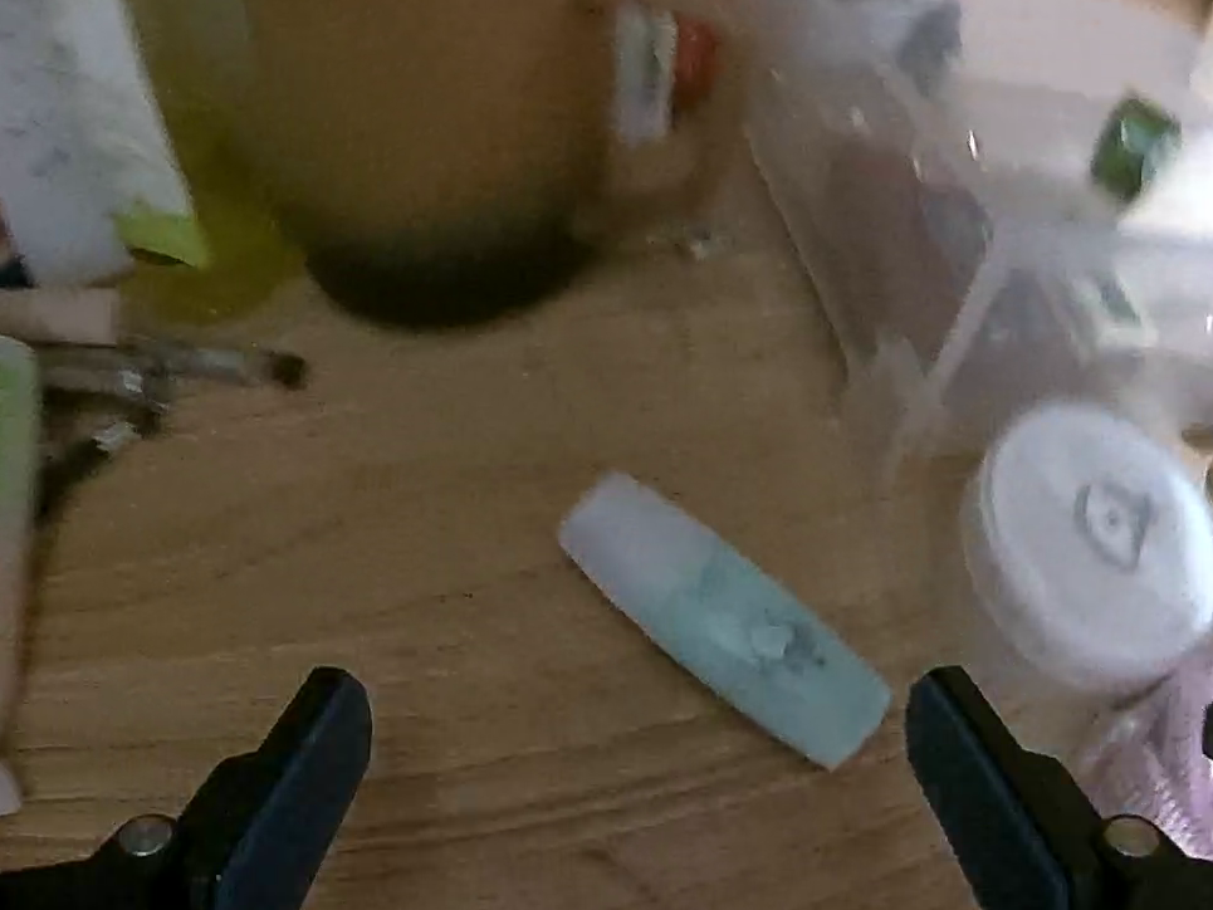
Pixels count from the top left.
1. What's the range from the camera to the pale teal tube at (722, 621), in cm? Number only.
13.8
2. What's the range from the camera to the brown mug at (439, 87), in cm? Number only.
13.2
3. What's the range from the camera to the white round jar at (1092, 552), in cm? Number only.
13.2
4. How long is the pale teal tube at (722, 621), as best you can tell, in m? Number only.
0.071
